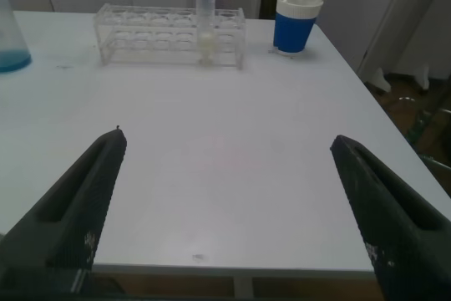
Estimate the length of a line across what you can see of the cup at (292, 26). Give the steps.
True span ≈ 6.2 cm
Endpoints: (275, 25), (311, 28)
Span in pixels = √((311 - 275)² + (28 - 25)²) = 36 px
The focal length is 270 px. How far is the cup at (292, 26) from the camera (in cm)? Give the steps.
Depth = focal length · true span / span in pixels = 270 · 6.2 / 36 = 46.5 cm
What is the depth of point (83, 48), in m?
0.503
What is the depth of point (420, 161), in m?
0.319
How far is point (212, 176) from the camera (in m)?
0.293
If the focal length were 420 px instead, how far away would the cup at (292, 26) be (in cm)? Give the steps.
Depth = focal length · true span / span in pixels = 420 · 6.2 / 36 = 72.3 cm
